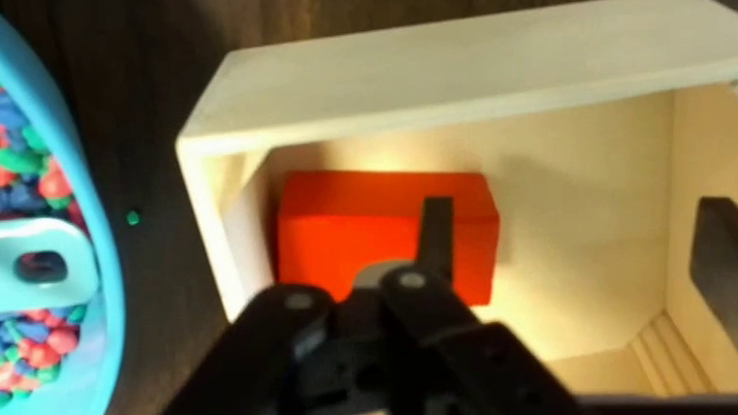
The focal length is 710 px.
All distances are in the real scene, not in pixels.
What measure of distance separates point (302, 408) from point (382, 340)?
1.6 centimetres

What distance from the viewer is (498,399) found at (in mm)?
87

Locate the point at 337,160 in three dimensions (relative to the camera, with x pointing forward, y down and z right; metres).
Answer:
(0.202, -0.013, -0.009)

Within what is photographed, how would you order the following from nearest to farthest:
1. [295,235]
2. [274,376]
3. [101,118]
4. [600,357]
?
[274,376] < [295,235] < [101,118] < [600,357]

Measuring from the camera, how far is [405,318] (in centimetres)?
11.4

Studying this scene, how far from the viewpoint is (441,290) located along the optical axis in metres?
0.122

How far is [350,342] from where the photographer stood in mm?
117

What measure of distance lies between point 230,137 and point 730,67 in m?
0.097

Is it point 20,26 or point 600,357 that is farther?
point 600,357

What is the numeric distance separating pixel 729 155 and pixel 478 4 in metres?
0.077

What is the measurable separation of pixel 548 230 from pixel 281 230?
0.279 feet

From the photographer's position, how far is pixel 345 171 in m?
0.203

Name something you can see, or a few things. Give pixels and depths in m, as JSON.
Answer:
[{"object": "wooden box", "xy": [487, 69], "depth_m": 0.147}, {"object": "orange block", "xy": [362, 229], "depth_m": 0.184}]

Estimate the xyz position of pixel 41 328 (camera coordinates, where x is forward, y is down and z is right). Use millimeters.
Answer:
(186, 29, -80)

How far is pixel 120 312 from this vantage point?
0.525 ft

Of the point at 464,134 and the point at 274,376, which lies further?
the point at 464,134

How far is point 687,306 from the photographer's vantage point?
21.4 cm

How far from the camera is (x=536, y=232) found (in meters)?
0.219
